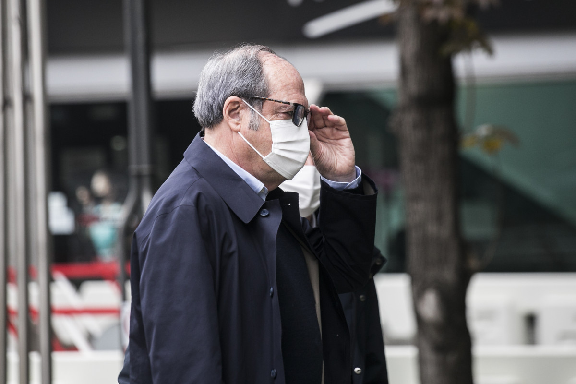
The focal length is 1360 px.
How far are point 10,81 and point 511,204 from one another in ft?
47.0

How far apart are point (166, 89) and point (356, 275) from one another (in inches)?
644

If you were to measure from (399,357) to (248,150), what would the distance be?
507 centimetres

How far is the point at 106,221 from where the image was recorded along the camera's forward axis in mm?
21031

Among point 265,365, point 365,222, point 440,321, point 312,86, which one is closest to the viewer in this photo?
point 265,365

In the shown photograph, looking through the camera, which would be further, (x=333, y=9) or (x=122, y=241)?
(x=333, y=9)

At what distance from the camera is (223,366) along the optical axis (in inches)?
129

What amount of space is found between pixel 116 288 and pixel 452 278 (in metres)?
9.06

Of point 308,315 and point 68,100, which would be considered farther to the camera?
point 68,100

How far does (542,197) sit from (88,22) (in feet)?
23.6

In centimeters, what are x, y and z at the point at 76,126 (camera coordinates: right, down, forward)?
(-331, -103, 2120)

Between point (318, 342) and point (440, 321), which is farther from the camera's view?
point (440, 321)

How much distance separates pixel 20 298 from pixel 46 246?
277mm

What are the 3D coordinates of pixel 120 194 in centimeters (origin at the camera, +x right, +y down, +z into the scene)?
(-259, 3, 2100)

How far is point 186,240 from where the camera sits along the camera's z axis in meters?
3.20

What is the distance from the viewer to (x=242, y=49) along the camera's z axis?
3.77 metres

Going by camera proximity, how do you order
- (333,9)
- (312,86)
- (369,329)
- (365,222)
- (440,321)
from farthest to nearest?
1. (333,9)
2. (312,86)
3. (440,321)
4. (369,329)
5. (365,222)

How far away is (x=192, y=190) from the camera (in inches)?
133

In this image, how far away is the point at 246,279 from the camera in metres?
3.37

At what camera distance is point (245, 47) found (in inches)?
150

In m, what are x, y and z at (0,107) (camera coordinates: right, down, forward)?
(-1.30, -0.38, 6.11)

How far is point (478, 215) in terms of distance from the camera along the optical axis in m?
19.8

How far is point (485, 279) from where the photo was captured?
14.3 metres
